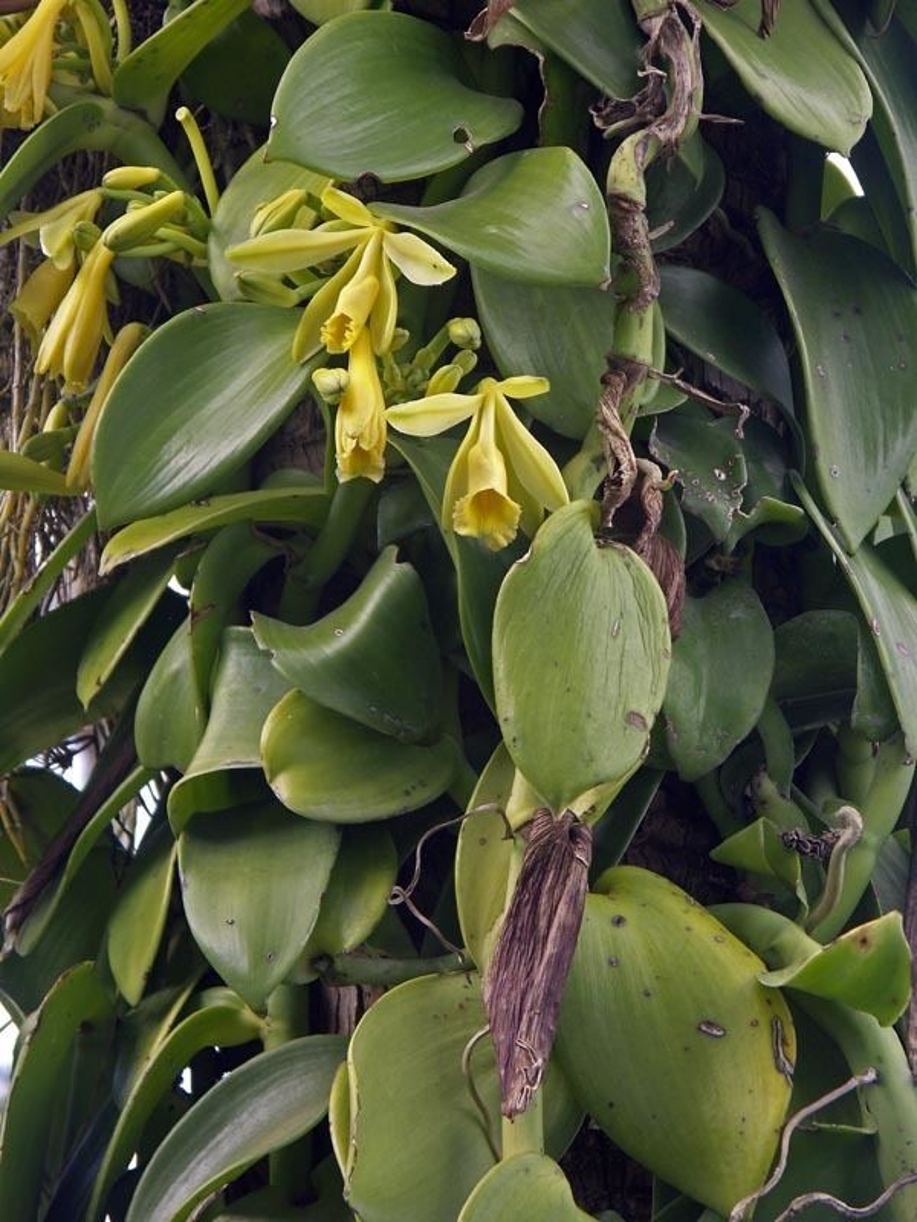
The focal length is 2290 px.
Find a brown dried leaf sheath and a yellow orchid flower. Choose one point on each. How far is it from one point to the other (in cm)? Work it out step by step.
Brown dried leaf sheath: pixel (535, 953), depth: about 79.0 cm
Yellow orchid flower: pixel (352, 281), depth: about 85.6 cm
Difference across the image: about 25.1 cm
Depth difference = 85.6 - 79.0 = 6.6 cm
Straight-line distance = sqrt(difference across the image^2 + depth difference^2) = sqrt(25.1^2 + 6.6^2) = 26.0 cm
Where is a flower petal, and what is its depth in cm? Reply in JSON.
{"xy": [294, 248], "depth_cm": 86.3}
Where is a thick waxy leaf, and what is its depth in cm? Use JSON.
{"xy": [580, 660], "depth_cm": 80.6}
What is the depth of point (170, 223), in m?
0.943
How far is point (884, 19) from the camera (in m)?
0.989
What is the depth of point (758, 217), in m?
0.989
